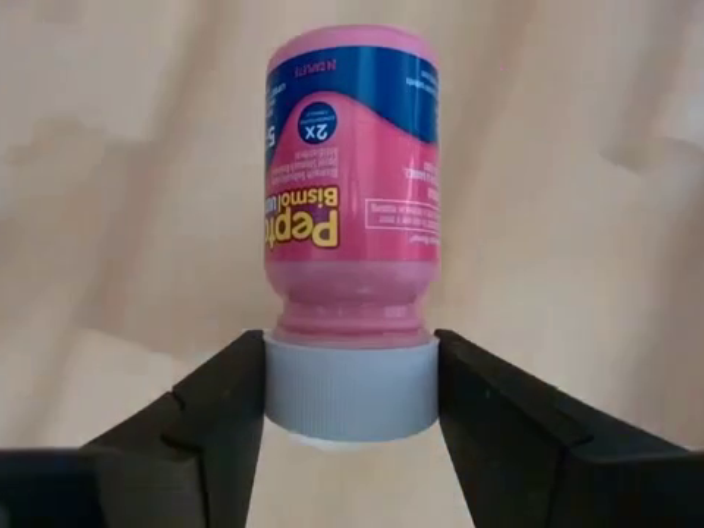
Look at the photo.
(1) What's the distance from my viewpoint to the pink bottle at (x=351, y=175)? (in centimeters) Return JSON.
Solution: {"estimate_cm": 8.6}
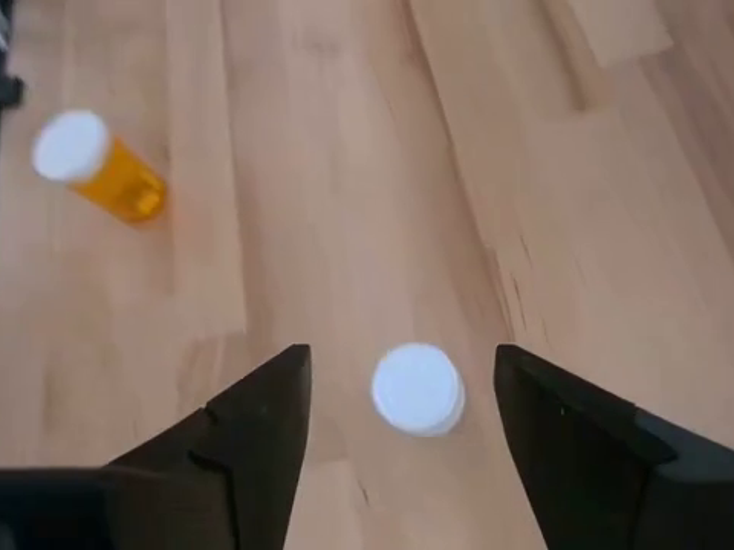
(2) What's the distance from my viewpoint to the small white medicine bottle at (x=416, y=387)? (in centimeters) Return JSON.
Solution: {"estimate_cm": 18.3}
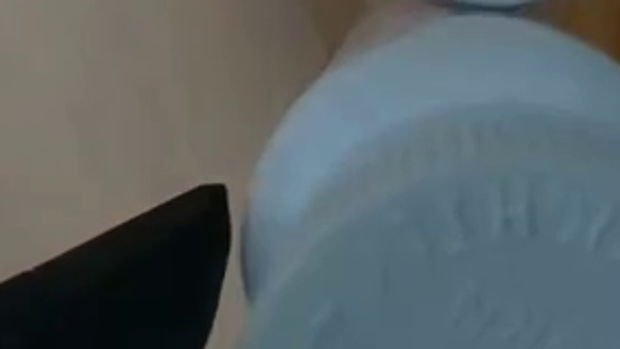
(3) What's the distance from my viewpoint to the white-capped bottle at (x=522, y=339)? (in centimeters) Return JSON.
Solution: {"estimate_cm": 5.7}
